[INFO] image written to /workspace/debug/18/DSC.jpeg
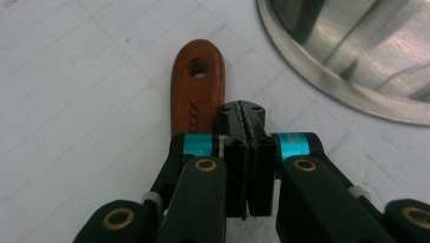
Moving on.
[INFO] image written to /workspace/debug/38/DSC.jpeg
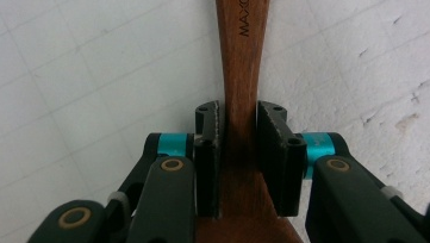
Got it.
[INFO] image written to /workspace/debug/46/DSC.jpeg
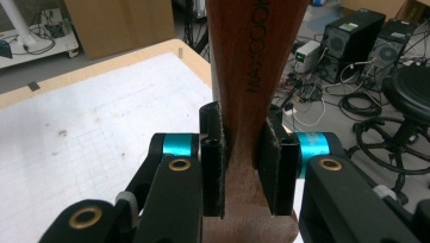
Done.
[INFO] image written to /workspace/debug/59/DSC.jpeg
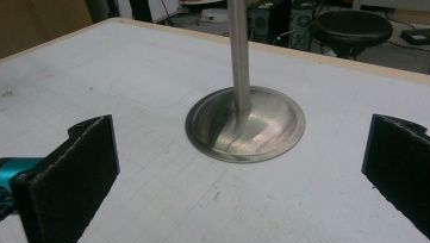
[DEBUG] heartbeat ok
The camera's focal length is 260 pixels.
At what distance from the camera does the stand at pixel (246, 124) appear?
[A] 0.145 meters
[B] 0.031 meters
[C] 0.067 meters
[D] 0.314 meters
[D] 0.314 meters
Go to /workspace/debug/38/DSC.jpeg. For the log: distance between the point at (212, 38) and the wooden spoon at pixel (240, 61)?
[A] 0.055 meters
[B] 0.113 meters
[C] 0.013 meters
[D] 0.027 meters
[D] 0.027 meters
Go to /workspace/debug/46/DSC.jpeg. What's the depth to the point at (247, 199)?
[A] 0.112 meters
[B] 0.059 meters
[A] 0.112 meters
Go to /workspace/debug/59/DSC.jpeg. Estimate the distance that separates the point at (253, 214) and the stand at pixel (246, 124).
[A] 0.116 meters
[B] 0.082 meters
[A] 0.116 meters
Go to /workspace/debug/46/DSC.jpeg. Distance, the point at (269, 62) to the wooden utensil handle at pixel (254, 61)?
0.004 meters
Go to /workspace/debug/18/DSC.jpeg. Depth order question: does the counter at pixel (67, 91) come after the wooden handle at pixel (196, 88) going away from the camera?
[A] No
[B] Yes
[B] Yes
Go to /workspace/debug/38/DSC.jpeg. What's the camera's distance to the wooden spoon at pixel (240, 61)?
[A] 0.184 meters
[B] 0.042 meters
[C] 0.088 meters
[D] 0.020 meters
[C] 0.088 meters
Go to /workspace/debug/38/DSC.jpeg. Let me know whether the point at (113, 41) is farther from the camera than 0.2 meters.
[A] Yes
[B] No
[B] No
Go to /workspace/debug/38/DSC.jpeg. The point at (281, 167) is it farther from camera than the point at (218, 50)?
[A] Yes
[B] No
[B] No
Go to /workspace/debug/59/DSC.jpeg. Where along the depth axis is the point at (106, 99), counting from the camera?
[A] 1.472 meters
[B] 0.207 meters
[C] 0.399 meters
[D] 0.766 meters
[C] 0.399 meters
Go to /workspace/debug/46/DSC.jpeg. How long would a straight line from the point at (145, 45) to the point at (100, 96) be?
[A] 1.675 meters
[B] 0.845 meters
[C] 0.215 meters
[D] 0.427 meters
[A] 1.675 meters
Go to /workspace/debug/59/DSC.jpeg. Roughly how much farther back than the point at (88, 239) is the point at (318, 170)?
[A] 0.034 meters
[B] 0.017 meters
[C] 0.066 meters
[A] 0.034 meters
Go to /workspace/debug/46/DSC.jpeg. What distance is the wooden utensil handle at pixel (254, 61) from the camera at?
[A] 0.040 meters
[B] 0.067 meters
[B] 0.067 meters
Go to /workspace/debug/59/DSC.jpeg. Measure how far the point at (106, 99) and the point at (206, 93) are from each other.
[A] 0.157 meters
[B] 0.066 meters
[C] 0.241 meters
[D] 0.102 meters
[A] 0.157 meters
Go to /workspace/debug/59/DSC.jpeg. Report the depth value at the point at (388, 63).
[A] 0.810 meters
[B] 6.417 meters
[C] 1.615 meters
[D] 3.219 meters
[C] 1.615 meters
